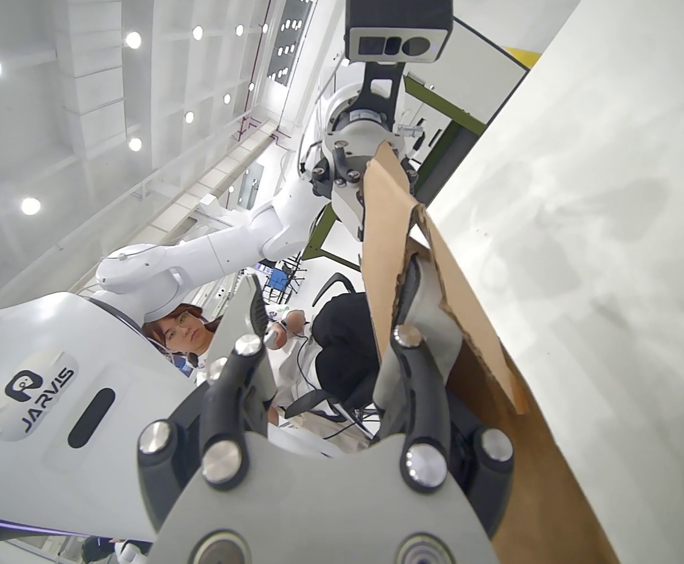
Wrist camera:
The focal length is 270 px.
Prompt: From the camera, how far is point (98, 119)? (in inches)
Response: About 136.2 in from the camera.

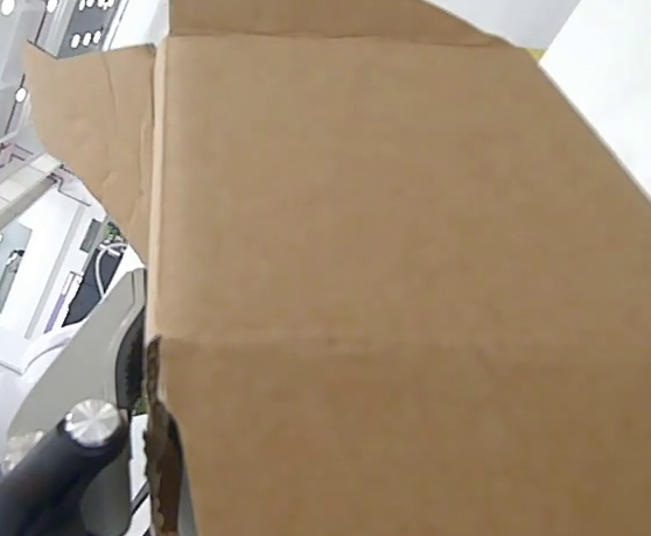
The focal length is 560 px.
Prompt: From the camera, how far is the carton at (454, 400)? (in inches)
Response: About 2.6 in from the camera.

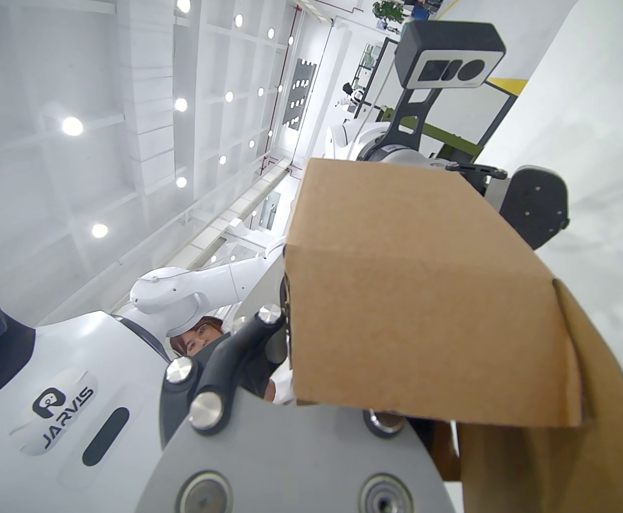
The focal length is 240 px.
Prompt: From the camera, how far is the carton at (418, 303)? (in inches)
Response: About 2.4 in from the camera.

